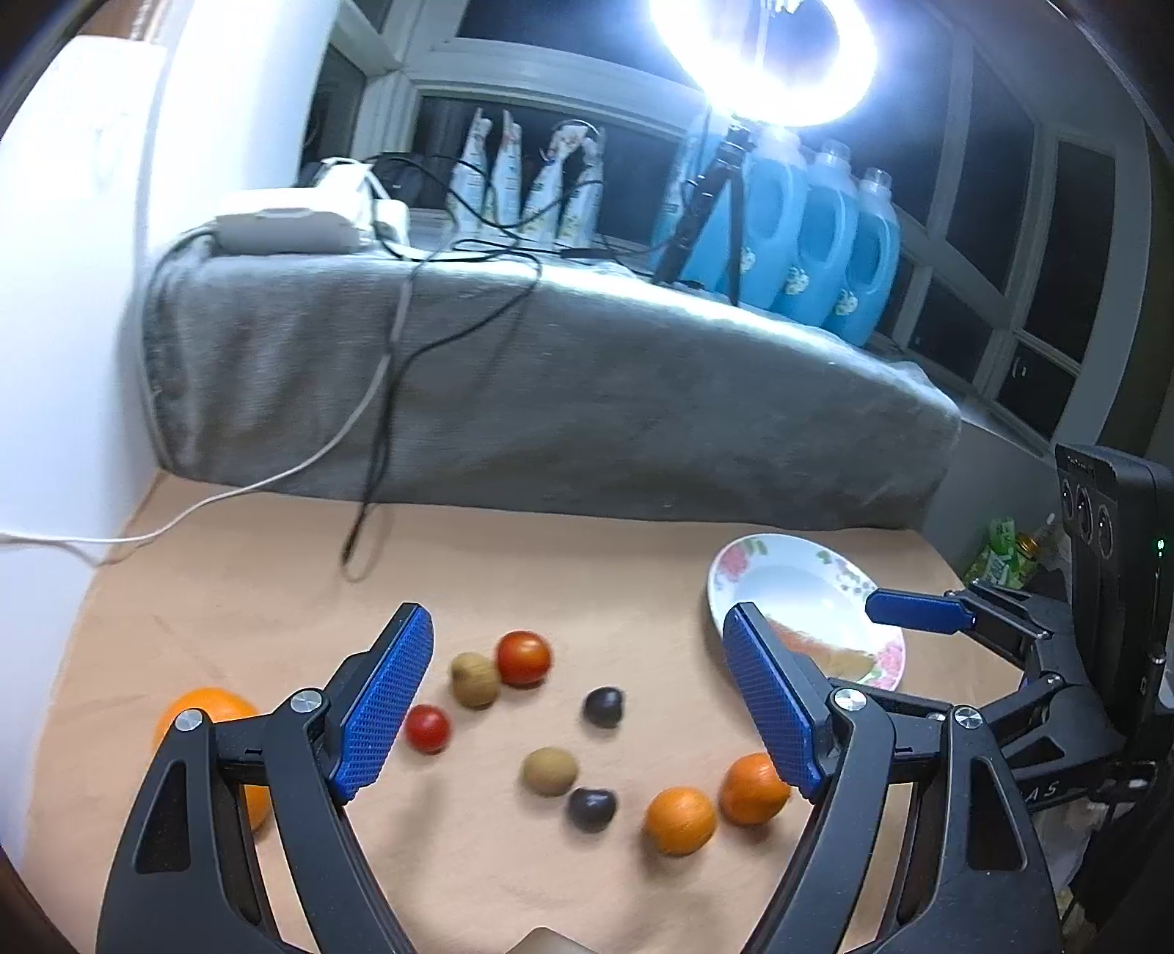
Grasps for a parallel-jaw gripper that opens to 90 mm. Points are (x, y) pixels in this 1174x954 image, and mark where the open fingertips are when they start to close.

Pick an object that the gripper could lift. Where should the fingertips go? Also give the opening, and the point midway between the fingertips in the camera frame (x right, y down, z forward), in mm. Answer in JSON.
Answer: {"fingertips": [[569, 691], [638, 729]], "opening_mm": 46, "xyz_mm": [14, 129, 237]}

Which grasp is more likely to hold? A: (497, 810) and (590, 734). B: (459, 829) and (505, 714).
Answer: A

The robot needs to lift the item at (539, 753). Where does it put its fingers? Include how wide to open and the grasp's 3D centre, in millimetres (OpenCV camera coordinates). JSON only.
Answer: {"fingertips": [[540, 818], [597, 763]], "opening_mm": 45, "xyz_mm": [-4, 154, 192]}

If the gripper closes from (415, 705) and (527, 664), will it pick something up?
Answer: No

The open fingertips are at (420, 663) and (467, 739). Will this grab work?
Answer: No

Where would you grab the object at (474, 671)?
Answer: [[457, 636], [493, 740]]

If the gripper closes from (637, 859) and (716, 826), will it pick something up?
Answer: Yes

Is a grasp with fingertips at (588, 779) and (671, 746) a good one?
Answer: No

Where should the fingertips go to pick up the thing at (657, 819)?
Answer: [[646, 873], [677, 777]]

